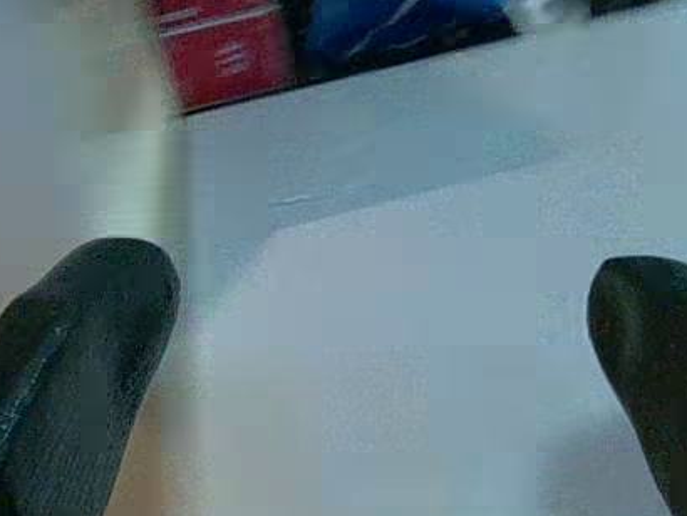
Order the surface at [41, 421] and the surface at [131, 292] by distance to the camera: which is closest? the surface at [41, 421]
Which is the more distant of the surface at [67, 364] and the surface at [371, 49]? the surface at [371, 49]
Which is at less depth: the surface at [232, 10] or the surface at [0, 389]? the surface at [0, 389]
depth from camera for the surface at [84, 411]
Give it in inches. 2.9 inches
